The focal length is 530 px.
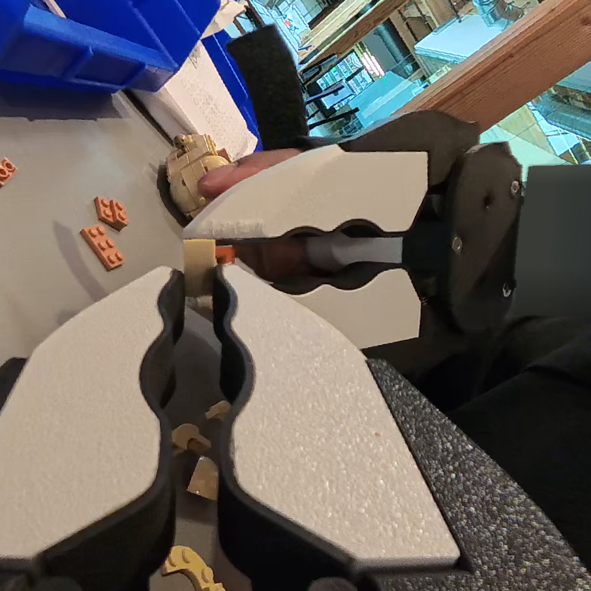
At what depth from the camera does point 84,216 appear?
0.258 meters

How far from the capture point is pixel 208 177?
19.3 centimetres

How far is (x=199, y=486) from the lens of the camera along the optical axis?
0.209m

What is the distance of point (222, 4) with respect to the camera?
0.469 meters

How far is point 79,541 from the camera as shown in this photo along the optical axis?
2.33 inches

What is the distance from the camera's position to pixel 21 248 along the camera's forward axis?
0.662 feet

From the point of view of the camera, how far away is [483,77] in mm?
1642

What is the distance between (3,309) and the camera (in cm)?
17.5

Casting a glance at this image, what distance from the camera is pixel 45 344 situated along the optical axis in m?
0.090
